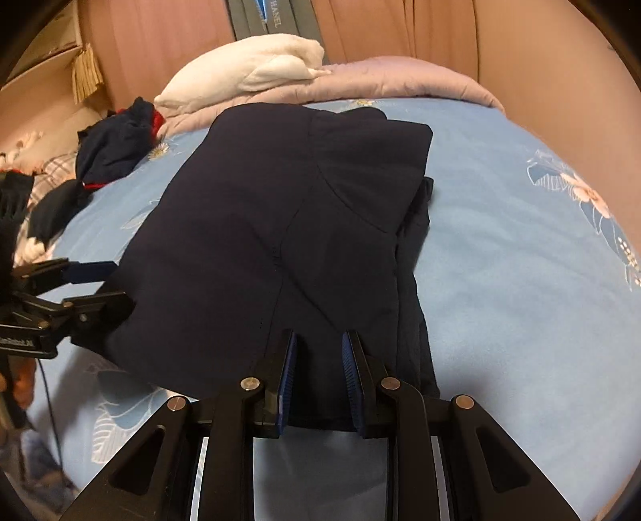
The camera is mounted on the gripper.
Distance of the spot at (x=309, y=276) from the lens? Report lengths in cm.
14.8
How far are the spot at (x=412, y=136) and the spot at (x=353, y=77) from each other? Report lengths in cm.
41.1
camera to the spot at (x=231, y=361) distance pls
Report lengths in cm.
12.7
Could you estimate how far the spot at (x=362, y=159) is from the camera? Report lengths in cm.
18.6
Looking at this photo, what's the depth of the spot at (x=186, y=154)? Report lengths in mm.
404
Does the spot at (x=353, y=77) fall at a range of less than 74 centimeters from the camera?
Yes.
